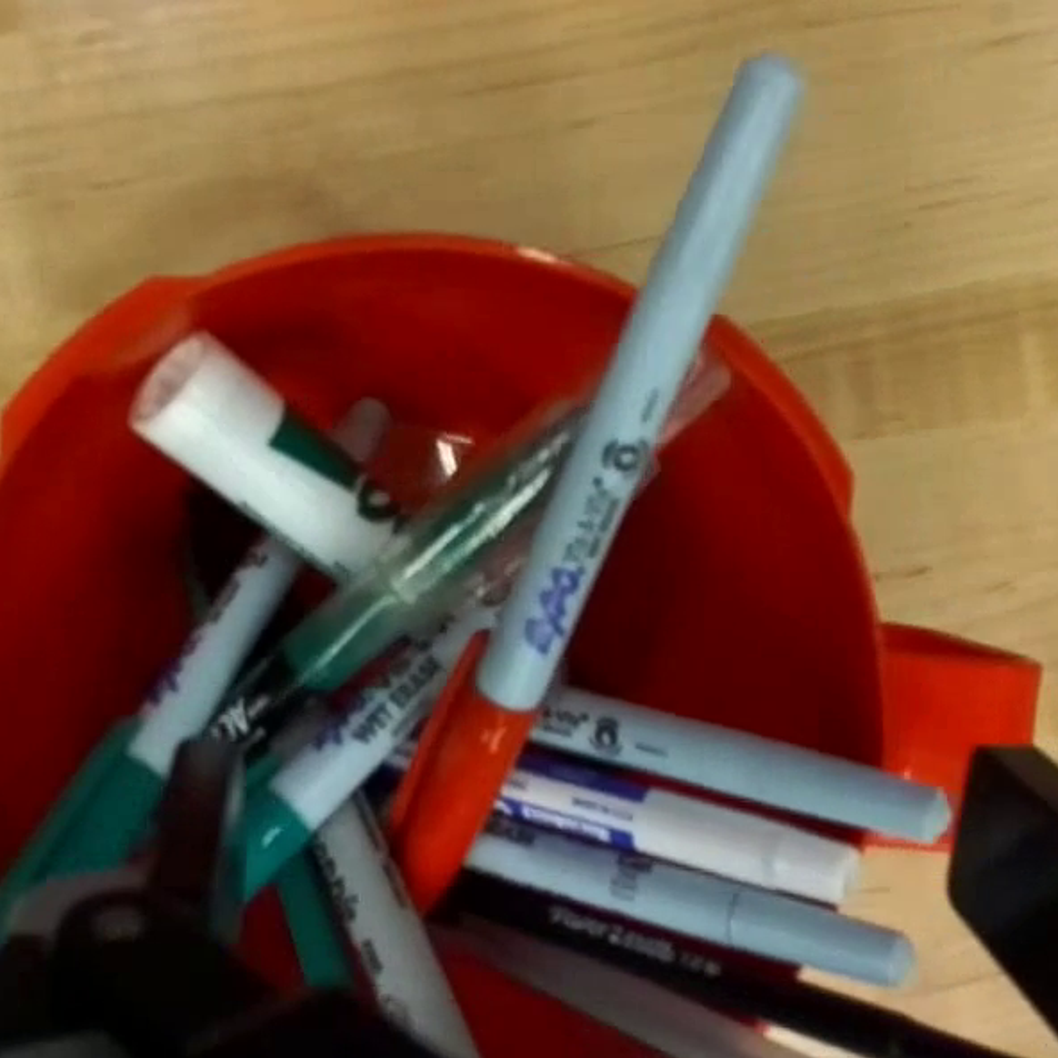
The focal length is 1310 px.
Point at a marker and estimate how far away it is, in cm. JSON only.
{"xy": [635, 887], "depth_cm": 19.9}
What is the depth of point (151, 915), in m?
0.115
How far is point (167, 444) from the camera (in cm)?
19.6
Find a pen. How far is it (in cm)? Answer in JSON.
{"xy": [730, 985], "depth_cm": 19.2}
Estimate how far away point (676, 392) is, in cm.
17.6
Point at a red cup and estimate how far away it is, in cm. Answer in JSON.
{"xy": [436, 324], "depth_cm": 22.1}
